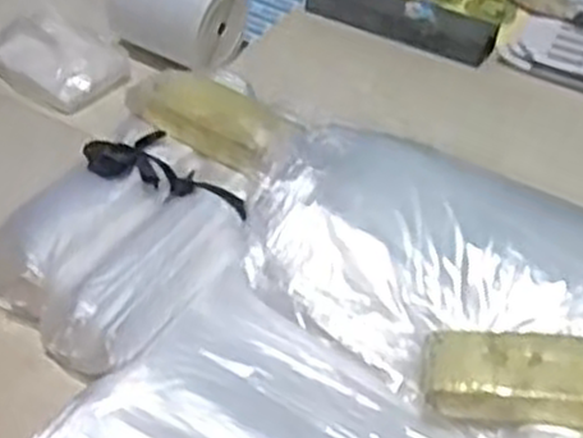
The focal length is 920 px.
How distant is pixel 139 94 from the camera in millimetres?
792

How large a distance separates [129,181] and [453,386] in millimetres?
301

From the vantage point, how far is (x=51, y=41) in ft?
2.96

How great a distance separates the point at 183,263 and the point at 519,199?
0.25 metres

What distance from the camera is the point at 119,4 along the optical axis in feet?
3.00

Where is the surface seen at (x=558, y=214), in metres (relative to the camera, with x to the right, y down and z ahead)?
(0.191, -0.003, 0.692)

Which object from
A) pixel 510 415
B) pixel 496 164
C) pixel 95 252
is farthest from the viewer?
pixel 496 164

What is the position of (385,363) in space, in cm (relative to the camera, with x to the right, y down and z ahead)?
(6.2, 9.6, 62.6)

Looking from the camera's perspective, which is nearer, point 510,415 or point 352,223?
point 510,415

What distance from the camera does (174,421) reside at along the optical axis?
0.60m

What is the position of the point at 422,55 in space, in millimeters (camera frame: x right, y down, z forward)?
(132, -166, 968)

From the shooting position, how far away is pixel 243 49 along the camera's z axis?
958 millimetres

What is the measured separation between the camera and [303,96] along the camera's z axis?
892 mm

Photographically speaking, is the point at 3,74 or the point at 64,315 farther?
the point at 3,74

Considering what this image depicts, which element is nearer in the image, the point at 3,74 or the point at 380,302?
the point at 380,302

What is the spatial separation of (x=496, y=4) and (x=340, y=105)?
25.6 cm

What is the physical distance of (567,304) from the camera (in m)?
0.65

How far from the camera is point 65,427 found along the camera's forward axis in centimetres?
60.3

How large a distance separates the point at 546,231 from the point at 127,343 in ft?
1.01

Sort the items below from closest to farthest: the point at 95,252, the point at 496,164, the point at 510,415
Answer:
the point at 510,415, the point at 95,252, the point at 496,164

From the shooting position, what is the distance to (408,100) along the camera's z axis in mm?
903

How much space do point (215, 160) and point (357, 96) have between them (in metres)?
0.20
